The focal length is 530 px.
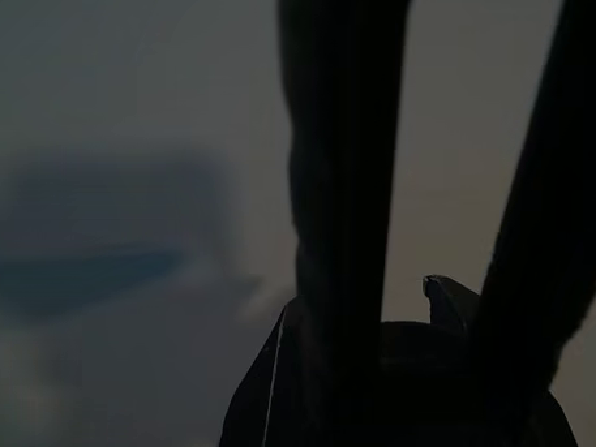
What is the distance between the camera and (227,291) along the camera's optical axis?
219 millimetres

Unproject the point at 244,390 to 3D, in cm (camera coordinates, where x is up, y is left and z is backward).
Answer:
(-2.3, 0.7, -7.5)

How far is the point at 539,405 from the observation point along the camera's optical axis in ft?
0.23

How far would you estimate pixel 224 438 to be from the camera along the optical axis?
2.73 inches

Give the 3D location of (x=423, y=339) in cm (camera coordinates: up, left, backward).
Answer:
(-1.7, -1.9, -7.8)

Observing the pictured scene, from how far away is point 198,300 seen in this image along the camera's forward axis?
22.0 cm

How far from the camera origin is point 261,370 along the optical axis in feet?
0.25

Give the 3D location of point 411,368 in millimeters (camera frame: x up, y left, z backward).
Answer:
(-20, -16, -74)

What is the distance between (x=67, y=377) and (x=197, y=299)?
0.08m

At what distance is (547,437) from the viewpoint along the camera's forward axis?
0.215 feet

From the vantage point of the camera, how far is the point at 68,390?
25.0cm

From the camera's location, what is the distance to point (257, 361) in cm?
7.9

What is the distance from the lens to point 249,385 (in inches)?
2.94
